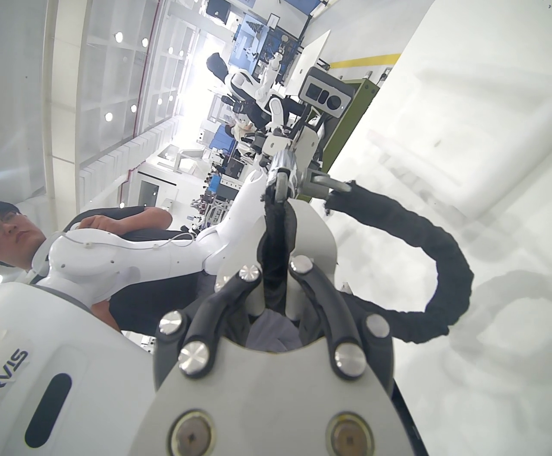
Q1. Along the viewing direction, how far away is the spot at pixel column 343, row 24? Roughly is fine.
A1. The spot at pixel column 343, row 24 is at a depth of 3.10 metres.

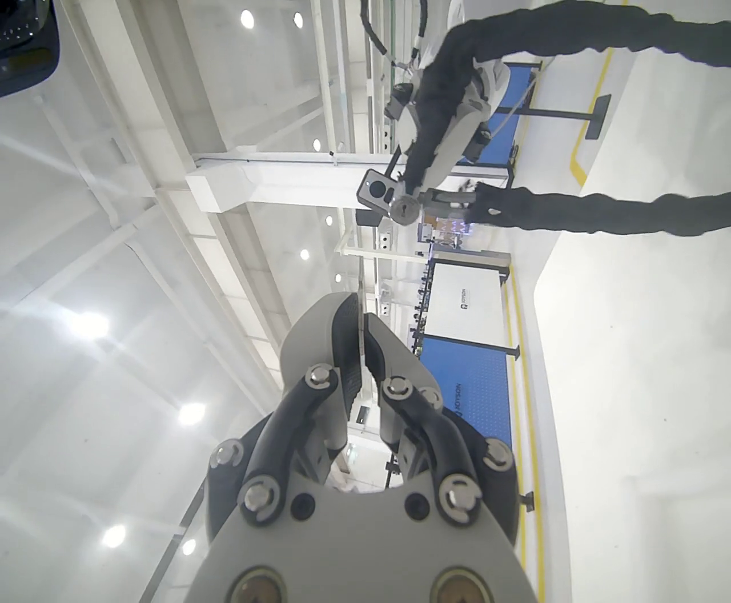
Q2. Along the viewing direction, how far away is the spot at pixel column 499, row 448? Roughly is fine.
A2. The spot at pixel column 499, row 448 is at a depth of 0.07 metres.

